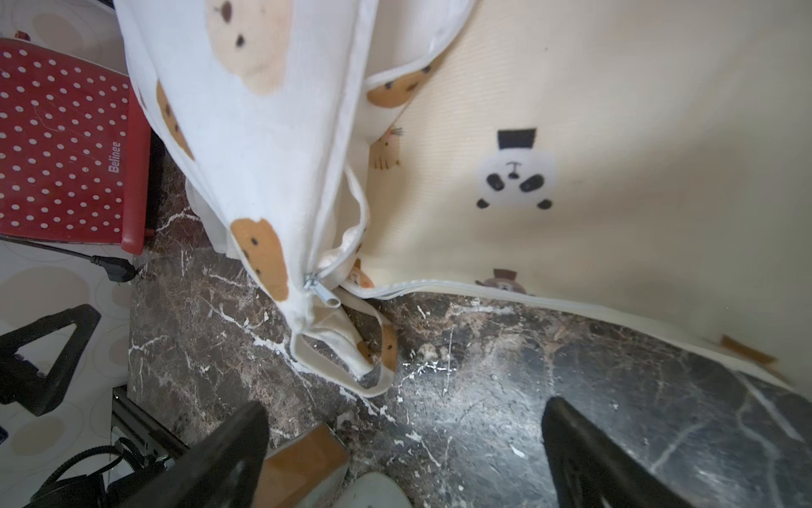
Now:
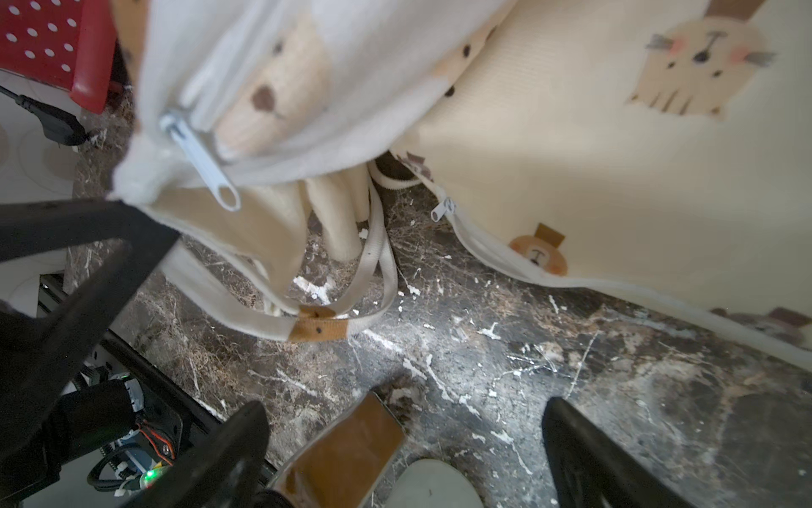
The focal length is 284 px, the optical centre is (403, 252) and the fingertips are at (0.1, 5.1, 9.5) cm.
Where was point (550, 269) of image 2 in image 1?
[363, 285]
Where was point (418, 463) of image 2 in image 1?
[362, 478]
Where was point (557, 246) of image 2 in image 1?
[360, 267]
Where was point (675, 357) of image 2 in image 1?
[505, 331]
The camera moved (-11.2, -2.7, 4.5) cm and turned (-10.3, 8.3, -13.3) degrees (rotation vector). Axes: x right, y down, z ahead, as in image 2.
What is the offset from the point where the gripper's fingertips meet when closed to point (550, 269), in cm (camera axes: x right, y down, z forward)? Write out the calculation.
Same point in image 1: (363, 285)
Lens distortion: small
With the camera's turn undone = (363, 285) rotated by (10.3, -8.3, 13.3) degrees = (319, 219)
Disparity in x = 319 - 550 = -231 px
Pixels from centre = 319 - 403 = -84 px
Depth = (focal length * move right - pixels from centre * move ahead) / disparity = (284 * (-11.2) - (-84) * 4.5) / (-231) = (-3180.8 - (-378)) / (-231) = -2802.8 / (-231) = 12.1 cm
Right of the camera = (x - centre x) * depth / focal length = (550 - 403) * 12.1 / 284 = 6.3 cm
Down from the camera = (y - centre y) * depth / focal length = (269 - 252) * 12.1 / 284 = 0.7 cm
From the fingertips = (right, down, depth) - fingertips = (6.3, 0.7, 12.1) - (0.1, 5.1, 9.5) = (6.2, -4.4, 2.6) cm
Would closing now pinch that exact spot? no
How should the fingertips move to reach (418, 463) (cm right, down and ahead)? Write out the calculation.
Same point in image 1: (362, 478)
Lens distortion: small
With the camera's turn undone = (362, 478) rotated by (10.3, -8.3, 13.3) degrees = (284, 394)
Disparity in x = 284 - 418 = -134 px
Pixels from centre = 284 - 403 = -119 px
Depth = (focal length * move right - pixels from centre * move ahead) / disparity = (284 * (-11.2) - (-119) * 4.5) / (-134) = (-3180.8 - (-535.5)) / (-134) = -2645.3 / (-134) = 19.7 cm
Right of the camera: about 1.0 cm
Down from the camera: about 13.6 cm
From the fingertips = (right, down, depth) - fingertips = (1.0, 13.6, 19.7) - (0.1, 5.1, 9.5) = (0.9, 8.5, 10.2) cm
Would closing now pinch that exact spot? no
